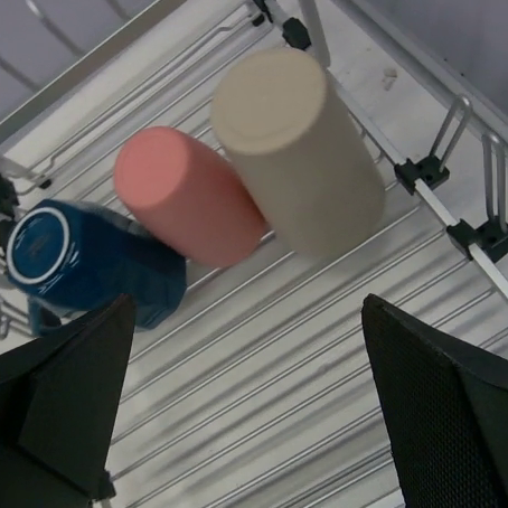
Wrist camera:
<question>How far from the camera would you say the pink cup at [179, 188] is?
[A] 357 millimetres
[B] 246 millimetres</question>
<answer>B</answer>
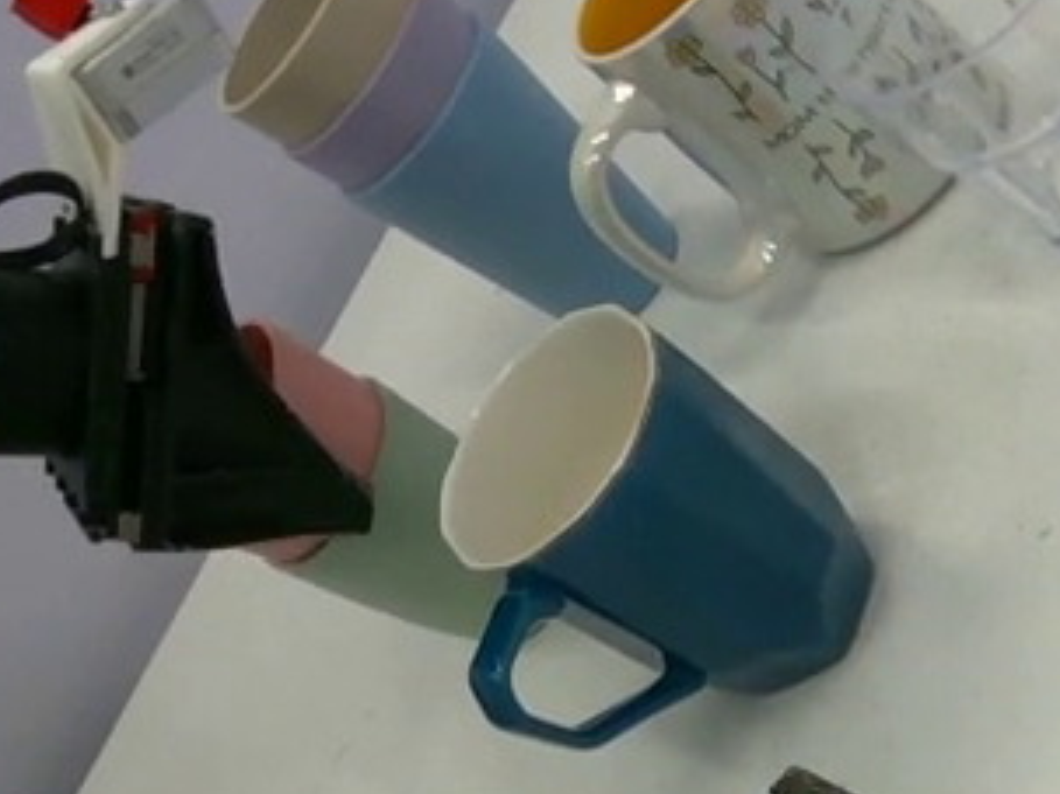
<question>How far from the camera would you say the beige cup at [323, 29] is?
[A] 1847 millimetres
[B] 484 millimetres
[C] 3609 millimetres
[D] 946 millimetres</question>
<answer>B</answer>
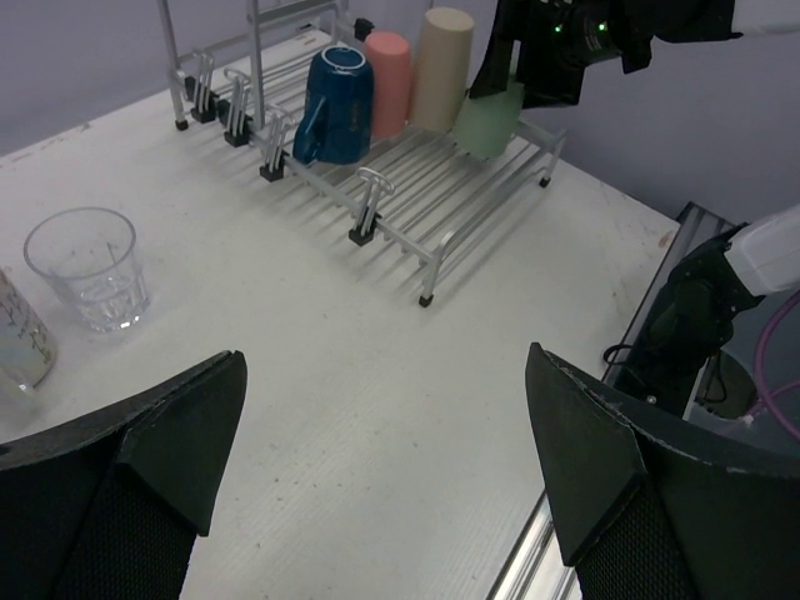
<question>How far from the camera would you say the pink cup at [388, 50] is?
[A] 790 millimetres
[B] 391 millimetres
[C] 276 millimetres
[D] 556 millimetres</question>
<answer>D</answer>
